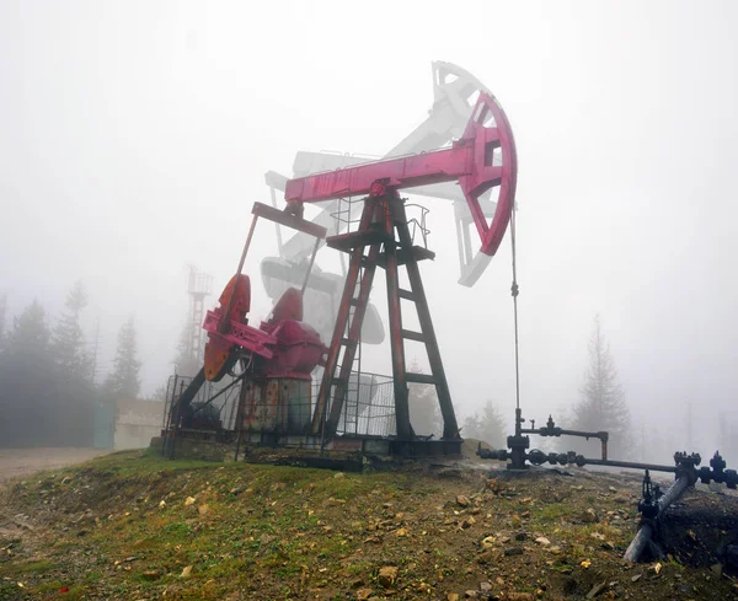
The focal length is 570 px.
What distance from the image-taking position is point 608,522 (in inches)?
213

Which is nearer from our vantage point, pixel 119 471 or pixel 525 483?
pixel 525 483

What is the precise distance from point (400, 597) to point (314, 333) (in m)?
7.49

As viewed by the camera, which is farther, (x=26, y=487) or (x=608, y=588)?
(x=26, y=487)

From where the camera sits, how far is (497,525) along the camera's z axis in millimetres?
5570

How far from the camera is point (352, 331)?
10.1 m

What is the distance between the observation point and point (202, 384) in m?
12.8

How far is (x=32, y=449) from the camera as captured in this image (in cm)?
3075

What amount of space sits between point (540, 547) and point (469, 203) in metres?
6.42

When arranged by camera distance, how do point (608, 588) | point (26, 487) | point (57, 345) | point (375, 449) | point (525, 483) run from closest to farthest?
point (608, 588) < point (525, 483) < point (375, 449) < point (26, 487) < point (57, 345)

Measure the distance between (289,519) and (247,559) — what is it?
115cm

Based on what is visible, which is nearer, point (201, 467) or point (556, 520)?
point (556, 520)

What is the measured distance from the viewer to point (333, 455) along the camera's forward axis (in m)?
8.76

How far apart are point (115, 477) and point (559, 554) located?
27.8 feet

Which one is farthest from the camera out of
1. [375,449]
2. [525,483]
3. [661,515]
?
[375,449]

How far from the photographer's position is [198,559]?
221 inches

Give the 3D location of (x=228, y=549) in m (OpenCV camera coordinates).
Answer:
(-1.42, 2.52, 5.75)

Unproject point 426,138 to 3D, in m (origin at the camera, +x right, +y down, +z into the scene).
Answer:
(2.26, -6.42, 22.56)

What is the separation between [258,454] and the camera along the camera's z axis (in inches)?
381

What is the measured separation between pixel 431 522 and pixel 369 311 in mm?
23623

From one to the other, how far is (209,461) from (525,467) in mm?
6221

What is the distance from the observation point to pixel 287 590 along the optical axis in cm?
462

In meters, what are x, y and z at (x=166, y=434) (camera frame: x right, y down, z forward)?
(-4.43, 2.94, 12.50)
